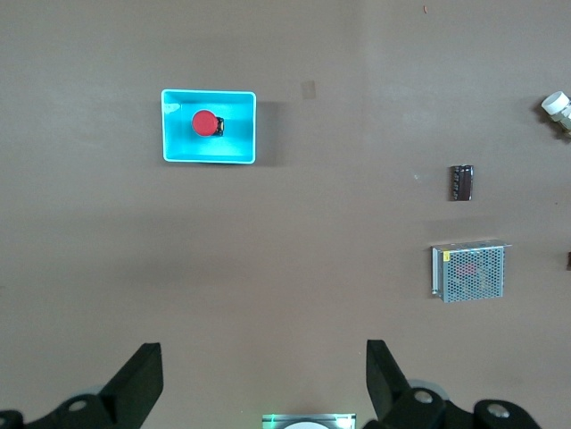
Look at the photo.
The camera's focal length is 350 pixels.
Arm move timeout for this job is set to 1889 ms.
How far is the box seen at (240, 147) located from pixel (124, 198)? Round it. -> Around 9 in.
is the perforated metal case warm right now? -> I can't tell its temperature from a photo.
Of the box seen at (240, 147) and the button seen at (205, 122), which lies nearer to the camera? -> The button.
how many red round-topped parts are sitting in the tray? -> There is one red round-topped part in the tray.
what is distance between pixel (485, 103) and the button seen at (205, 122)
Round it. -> Around 19 in.
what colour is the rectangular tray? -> The tray is bright blue.
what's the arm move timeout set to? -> The arm move timeout is 1889 ms.
